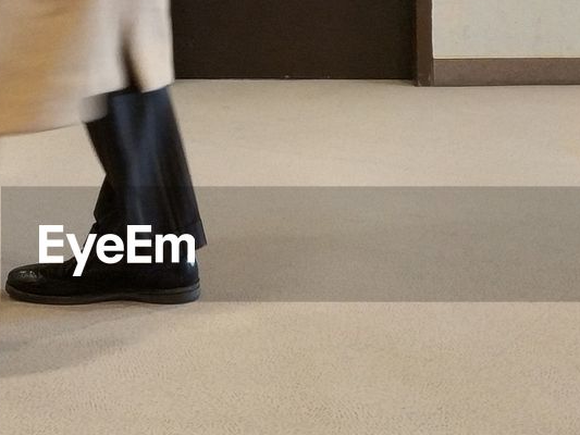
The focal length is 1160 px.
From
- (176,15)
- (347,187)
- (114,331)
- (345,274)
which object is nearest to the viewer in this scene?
(114,331)

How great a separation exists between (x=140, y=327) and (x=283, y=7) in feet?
10.8

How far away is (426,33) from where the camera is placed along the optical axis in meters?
4.17

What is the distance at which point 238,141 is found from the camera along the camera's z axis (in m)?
2.65

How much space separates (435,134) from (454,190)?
2.65ft

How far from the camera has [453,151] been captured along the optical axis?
248cm

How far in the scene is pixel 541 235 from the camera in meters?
1.63

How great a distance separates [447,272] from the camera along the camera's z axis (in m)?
1.40

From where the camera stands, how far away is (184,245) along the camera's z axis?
1.24 metres

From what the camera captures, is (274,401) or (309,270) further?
(309,270)

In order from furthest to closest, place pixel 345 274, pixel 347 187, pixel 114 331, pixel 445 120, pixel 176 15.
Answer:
pixel 176 15
pixel 445 120
pixel 347 187
pixel 345 274
pixel 114 331

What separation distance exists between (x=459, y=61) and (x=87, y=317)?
10.4 ft

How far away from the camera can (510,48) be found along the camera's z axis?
4.20m

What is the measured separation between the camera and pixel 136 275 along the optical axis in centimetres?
124

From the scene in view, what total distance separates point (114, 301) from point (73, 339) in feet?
0.53

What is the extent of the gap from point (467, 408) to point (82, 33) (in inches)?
17.0

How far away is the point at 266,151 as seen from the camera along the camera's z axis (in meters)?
2.49

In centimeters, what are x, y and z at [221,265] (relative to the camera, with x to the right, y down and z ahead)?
(-9, 6, 144)

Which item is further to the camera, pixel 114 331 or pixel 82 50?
pixel 114 331

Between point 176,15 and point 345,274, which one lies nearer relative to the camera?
point 345,274

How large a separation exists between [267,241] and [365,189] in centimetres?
46

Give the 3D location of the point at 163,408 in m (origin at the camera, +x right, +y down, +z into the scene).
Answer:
(-0.10, 0.15, 0.89)

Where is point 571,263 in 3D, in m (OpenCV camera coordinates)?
(0.35, 0.06, 1.46)
